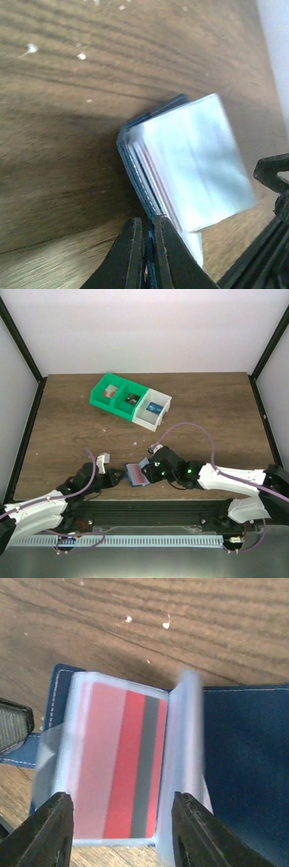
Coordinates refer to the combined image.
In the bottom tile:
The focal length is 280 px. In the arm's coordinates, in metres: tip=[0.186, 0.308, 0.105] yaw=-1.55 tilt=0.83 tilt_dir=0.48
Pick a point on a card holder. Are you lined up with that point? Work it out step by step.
Card holder: pixel (250, 753)
Going straight down, the gripper lands at: (185, 801)
Error right in the image ≈ 0.042 m
Error up in the image ≈ 0.026 m
Image right, in the arm's axes = (cos(yaw), sin(yaw)) = (cos(-1.55), sin(-1.55)) = (0.021, -1.000)
Image up, in the arm's axes = (-sin(yaw), cos(yaw)) = (1.000, 0.021)
Move = error right × image right + error up × image up = 0.042 × (0.021, -1.000) + 0.026 × (1.000, 0.021) = (0.027, -0.041) m
Target = tip + move = (0.186, 0.308) + (0.027, -0.041) = (0.213, 0.267) m
Length of the move = √(0.027² + (-0.041)²) = 0.049 m
Lined up (within 0.02 m)? 0.049 ≥ 0.02, so no
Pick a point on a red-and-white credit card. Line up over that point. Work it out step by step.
Red-and-white credit card: pixel (123, 764)
Going straight down, the gripper lands at: (185, 801)
Error right in the image ≈ -0.021 m
Error up in the image ≈ 0.020 m
Image right, in the arm's axes = (cos(yaw), sin(yaw)) = (cos(-1.55), sin(-1.55)) = (0.021, -1.000)
Image up, in the arm's axes = (-sin(yaw), cos(yaw)) = (1.000, 0.021)
Move = error right × image right + error up × image up = -0.021 × (0.021, -1.000) + 0.020 × (1.000, 0.021) = (0.020, 0.021) m
Target = tip + move = (0.186, 0.308) + (0.020, 0.021) = (0.206, 0.329) m
Length of the move = √(0.020² + 0.021²) = 0.029 m
Lined up before moving (within 0.02 m)? 0.029 ≥ 0.02, so no
